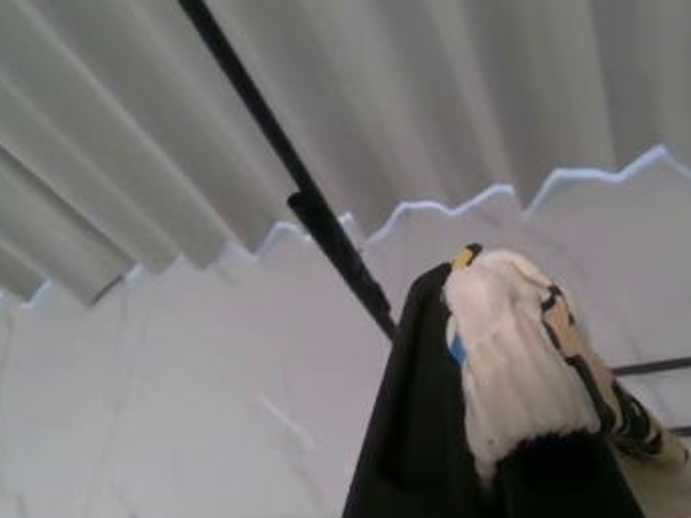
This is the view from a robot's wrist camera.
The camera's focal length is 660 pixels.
pixel (5, 390) depth value: 1.9 m
depth reading for pixel (97, 458): 1.7 m
pixel (282, 31) depth: 1.4 m
farther of pixel (280, 85) and pixel (157, 239): Pixel (157, 239)
viewer distance to pixel (406, 257): 1.7 m
pixel (35, 99) camera range: 1.5 m
